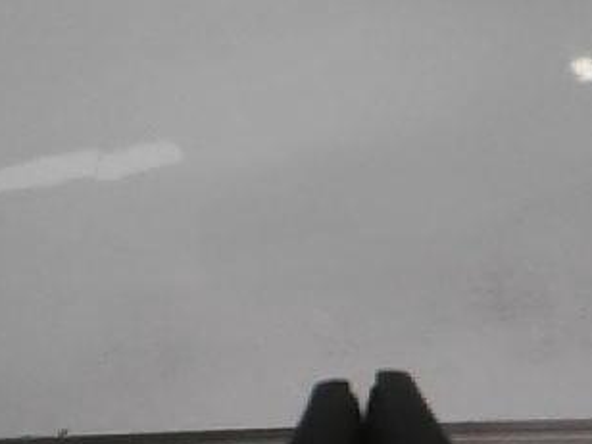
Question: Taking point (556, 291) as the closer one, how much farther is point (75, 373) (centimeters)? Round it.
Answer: 6

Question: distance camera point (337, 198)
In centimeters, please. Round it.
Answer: 24

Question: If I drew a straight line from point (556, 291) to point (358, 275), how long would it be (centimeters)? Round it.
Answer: 5

